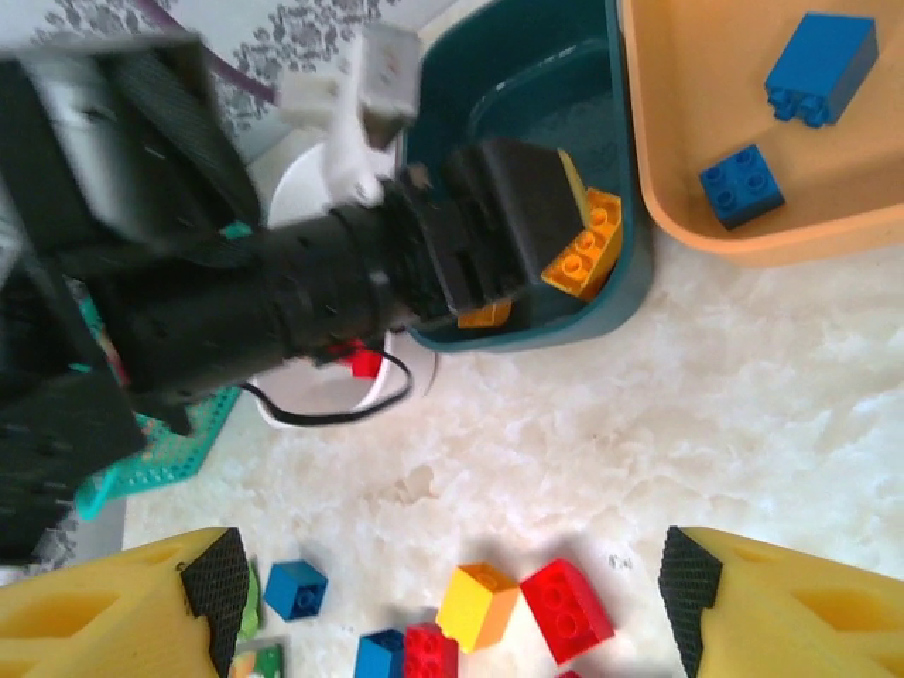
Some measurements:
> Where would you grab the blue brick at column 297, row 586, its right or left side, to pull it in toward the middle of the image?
Right
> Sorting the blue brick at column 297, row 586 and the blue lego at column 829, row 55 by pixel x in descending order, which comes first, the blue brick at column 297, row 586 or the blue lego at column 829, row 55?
The blue lego
